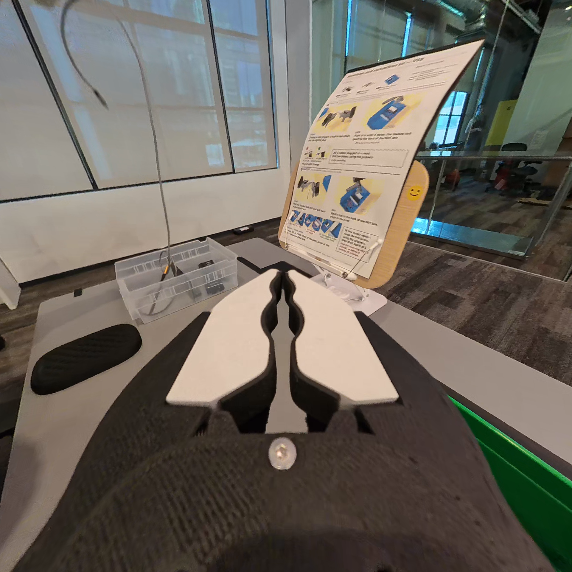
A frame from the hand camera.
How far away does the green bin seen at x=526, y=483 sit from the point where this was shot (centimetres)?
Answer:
It's roughly 24 cm from the lens.
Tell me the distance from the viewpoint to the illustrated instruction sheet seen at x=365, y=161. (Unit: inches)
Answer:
It's 18 in away.
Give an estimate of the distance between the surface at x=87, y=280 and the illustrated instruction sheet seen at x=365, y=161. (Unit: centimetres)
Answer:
That's roughly 286 cm.
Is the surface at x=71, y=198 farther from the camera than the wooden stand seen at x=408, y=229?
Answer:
Yes
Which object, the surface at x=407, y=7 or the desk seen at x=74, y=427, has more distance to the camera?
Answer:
My answer is the surface at x=407, y=7.
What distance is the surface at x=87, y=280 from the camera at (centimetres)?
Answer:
237 cm, roughly.
